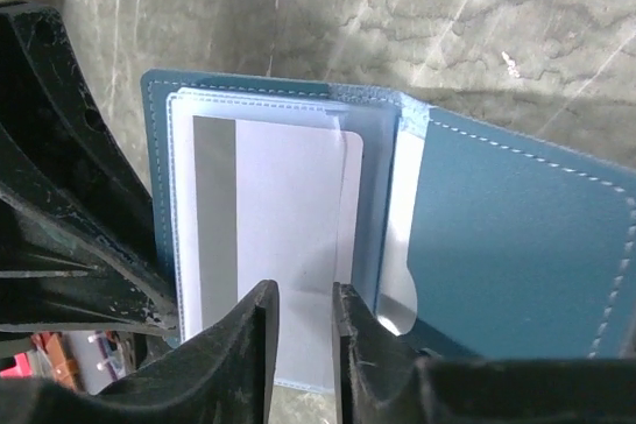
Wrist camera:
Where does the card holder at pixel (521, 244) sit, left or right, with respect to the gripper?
Right.
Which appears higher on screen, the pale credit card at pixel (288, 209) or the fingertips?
The pale credit card at pixel (288, 209).
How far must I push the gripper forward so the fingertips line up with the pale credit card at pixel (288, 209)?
Roughly 0.015 m.
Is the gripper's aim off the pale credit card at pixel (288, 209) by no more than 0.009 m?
No.
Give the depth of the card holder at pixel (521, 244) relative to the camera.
Roughly 0.108 m.
